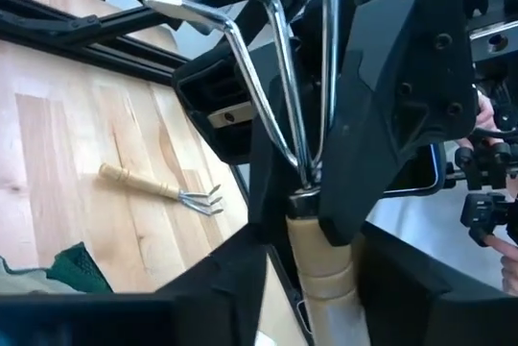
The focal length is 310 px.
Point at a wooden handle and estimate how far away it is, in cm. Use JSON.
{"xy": [323, 260], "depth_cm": 8.0}
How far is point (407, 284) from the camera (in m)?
0.067
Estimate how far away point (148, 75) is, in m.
0.493
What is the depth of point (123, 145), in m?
0.392
